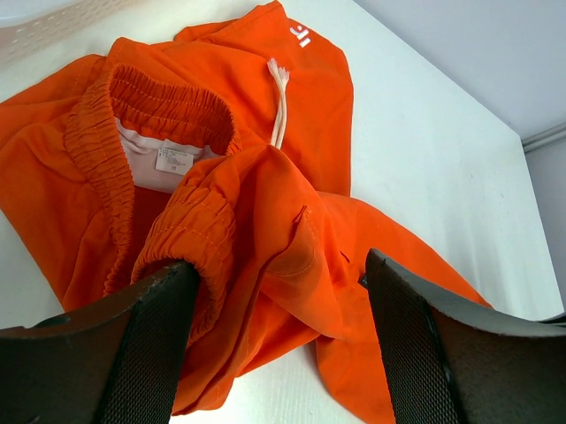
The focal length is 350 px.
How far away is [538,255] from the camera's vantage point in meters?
0.700

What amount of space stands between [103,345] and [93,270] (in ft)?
0.595

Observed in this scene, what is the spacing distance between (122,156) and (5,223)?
85 millimetres

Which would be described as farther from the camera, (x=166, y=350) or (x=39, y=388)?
(x=166, y=350)

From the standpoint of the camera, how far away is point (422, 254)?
37.7cm

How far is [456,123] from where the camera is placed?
0.652 m

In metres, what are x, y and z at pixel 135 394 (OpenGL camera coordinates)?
(-0.038, -0.045, -0.086)

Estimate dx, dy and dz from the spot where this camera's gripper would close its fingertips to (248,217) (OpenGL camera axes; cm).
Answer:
(-1.5, 1.6, -0.8)

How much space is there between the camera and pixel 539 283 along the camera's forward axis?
0.664m

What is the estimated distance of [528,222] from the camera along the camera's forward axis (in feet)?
2.368

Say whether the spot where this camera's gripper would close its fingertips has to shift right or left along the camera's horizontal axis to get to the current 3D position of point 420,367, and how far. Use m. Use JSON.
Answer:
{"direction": "right", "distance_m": 0.037}

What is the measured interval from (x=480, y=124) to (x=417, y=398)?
2.539 feet

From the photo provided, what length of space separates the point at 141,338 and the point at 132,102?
0.674 feet

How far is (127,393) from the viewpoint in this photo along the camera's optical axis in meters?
0.081

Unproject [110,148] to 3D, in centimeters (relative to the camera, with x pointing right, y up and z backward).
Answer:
(-10.8, 4.1, -21.1)

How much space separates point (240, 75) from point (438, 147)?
15.31 inches

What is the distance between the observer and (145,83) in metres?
0.234

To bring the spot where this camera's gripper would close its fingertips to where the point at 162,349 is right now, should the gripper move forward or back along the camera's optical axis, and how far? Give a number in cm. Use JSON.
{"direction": "back", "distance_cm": 4.6}

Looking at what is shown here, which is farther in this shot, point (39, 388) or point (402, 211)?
point (402, 211)

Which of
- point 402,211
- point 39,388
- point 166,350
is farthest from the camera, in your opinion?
point 402,211

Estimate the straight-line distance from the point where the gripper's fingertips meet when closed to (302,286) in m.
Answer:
0.038

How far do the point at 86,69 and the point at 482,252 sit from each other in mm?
587

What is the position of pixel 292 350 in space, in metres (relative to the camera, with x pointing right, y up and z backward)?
(0.005, -0.119, -0.304)

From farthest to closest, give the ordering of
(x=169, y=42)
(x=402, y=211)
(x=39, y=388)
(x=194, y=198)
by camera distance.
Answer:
1. (x=402, y=211)
2. (x=169, y=42)
3. (x=194, y=198)
4. (x=39, y=388)

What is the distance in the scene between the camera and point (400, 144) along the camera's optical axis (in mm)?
509

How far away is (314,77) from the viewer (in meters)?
0.408

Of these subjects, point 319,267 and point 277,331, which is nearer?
point 319,267
